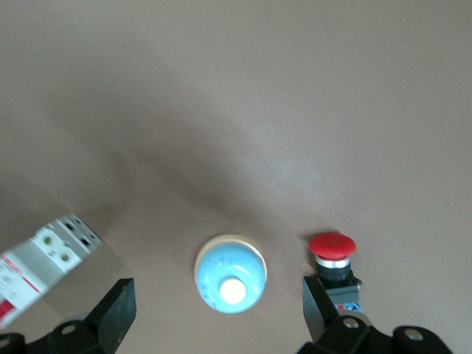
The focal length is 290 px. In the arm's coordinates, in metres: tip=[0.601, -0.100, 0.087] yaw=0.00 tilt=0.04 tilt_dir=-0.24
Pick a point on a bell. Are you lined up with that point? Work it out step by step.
Bell: pixel (230, 274)
Where the gripper would land: (220, 231)
Error right in the image ≈ 0.008 m
Error up in the image ≈ -0.024 m
Image right, in the arm's axes = (cos(yaw), sin(yaw)) = (cos(0.00), sin(0.00)) = (1.000, 0.000)
Image up, in the arm's axes = (-sin(yaw), cos(yaw)) = (0.000, 1.000)
Move = error right · image right + error up · image up = 0.008 · (1.000, 0.000) + (-0.024) · (0.000, 1.000) = (0.008, -0.024) m
New position = tip + move = (0.601, -0.100) + (0.008, -0.024) = (0.609, -0.124) m
Length of the move = √(0.008² + (-0.024)²) = 0.025 m
Lined up (within 0.02 m)? 0.025 ≥ 0.02, so no
